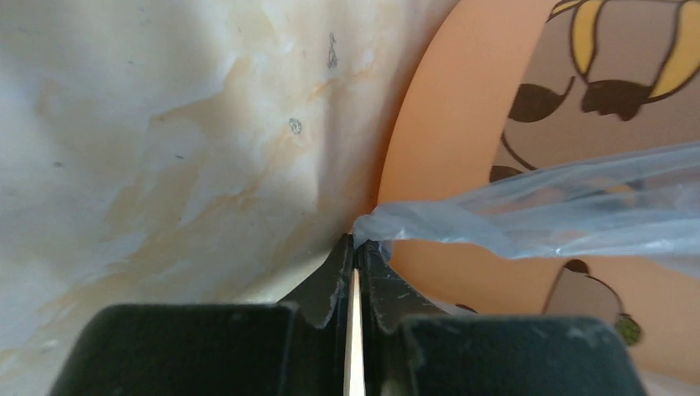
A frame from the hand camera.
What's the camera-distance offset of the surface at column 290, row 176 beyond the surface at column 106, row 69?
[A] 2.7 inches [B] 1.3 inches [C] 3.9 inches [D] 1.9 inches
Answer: [D]
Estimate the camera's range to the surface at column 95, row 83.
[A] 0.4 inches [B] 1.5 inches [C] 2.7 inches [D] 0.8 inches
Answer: [C]
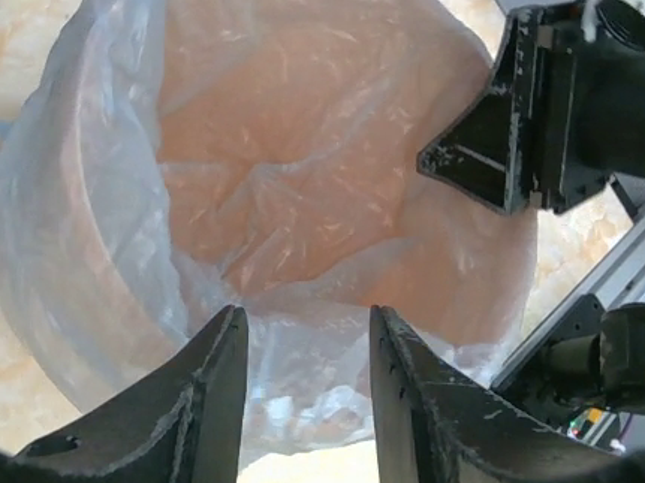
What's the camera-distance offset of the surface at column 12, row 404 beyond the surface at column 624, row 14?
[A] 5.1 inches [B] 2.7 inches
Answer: [A]
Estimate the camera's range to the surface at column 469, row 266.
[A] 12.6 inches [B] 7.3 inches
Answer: [A]
